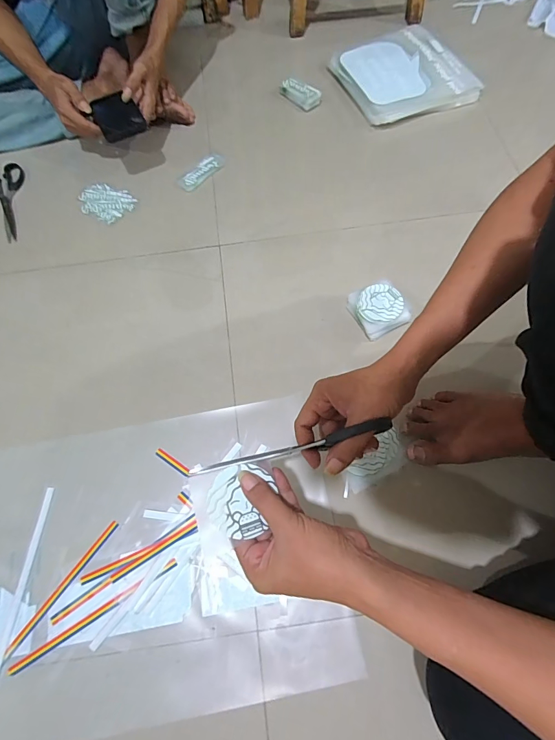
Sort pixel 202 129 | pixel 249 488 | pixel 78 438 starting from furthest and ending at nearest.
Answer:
pixel 202 129 → pixel 78 438 → pixel 249 488

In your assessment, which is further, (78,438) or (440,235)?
(440,235)

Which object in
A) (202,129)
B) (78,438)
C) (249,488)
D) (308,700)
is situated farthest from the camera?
(202,129)

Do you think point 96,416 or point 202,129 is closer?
point 96,416

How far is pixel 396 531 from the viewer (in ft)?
1.569

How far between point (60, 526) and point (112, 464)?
101mm

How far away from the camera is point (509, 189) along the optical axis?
36.0 cm

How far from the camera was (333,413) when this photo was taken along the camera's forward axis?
39.4 cm

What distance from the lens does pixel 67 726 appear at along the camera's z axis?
16.45 inches

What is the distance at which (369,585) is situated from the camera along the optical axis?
287mm

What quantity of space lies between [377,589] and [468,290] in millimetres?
287

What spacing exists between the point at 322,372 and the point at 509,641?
1.247 feet

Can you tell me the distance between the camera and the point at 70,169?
0.743 meters

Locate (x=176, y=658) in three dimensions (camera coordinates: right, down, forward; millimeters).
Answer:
(-121, 347, 437)

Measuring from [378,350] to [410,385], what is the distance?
0.220 m

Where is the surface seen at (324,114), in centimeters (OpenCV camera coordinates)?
(10.0, -54.7, 77.9)

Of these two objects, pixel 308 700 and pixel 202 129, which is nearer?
pixel 308 700

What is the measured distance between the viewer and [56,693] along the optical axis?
42.7 cm

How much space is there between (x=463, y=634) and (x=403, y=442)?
26.6 centimetres

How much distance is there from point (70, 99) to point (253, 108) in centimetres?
36.6

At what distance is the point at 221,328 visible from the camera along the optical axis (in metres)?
0.608

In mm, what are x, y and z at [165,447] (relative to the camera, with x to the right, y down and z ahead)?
(-163, 114, 532)

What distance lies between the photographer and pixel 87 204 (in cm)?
70.4
